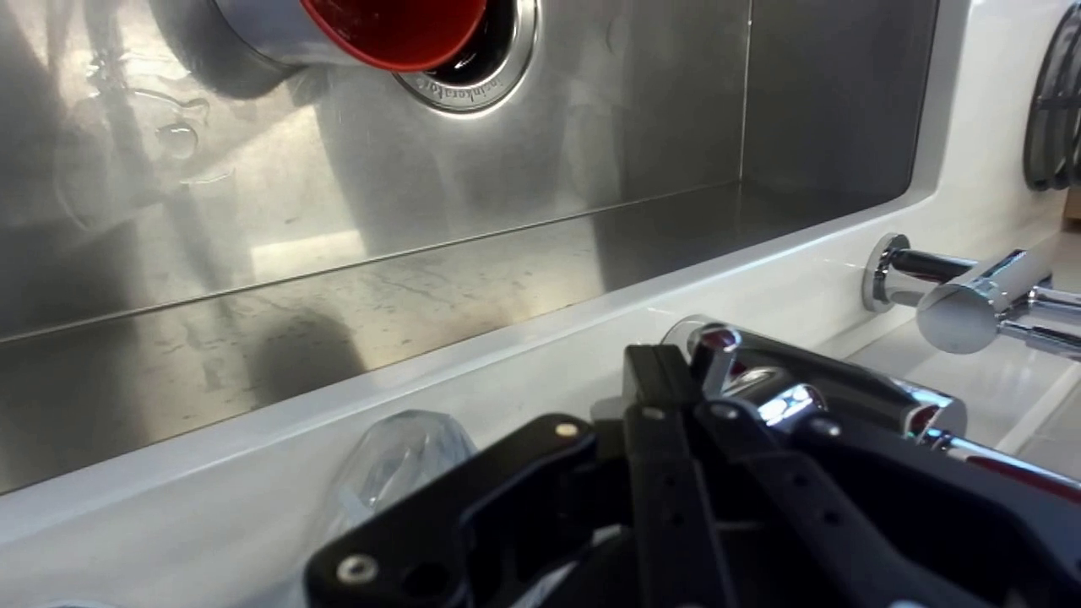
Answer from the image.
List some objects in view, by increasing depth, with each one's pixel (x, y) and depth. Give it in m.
clear plastic bottle: [401, 453]; 0.192 m
stainless steel sink: [198, 229]; 0.299 m
chrome faucet handle: [1050, 340]; 0.304 m
chrome faucet: [962, 305]; 0.329 m
metal sink drain: [497, 56]; 0.384 m

